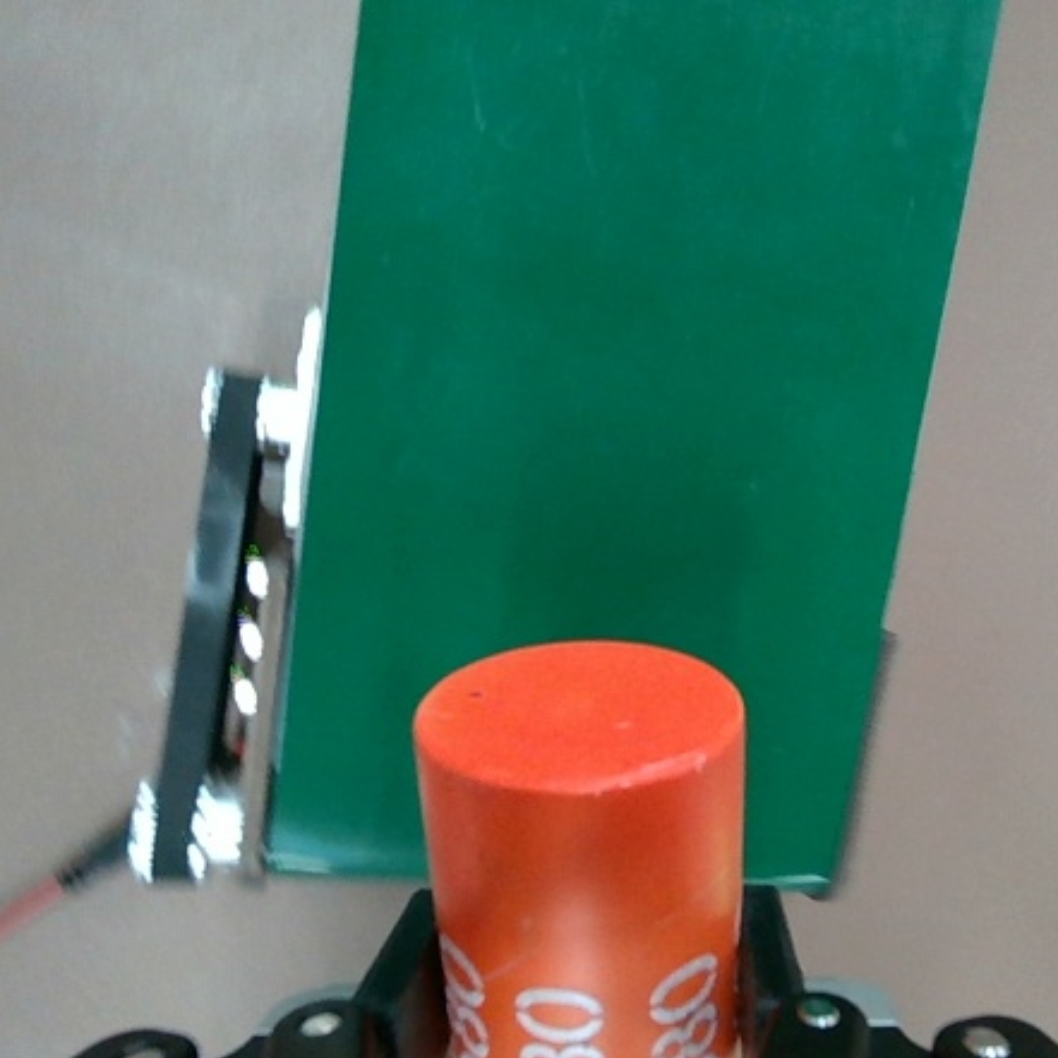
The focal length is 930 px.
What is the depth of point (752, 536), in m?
0.236
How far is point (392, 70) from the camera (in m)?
0.199
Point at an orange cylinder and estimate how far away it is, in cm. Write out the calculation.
Position in the image: (581, 766)
Endpoints: (435, 896), (740, 896)
Apparent span = 740 - 435 = 305 px
True span ≈ 4.3 cm
Distance from the camera = focal length · true span / apparent span = 930 · 4.3 / 305 = 13.1 cm
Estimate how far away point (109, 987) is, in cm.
27.9
